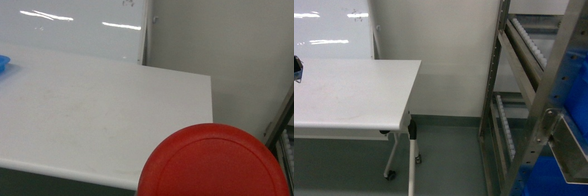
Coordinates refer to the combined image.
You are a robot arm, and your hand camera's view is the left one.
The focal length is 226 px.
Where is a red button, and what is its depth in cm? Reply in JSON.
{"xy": [214, 192], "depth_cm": 6.4}
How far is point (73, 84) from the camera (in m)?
0.623
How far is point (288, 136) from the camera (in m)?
1.226
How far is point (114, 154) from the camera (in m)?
0.447
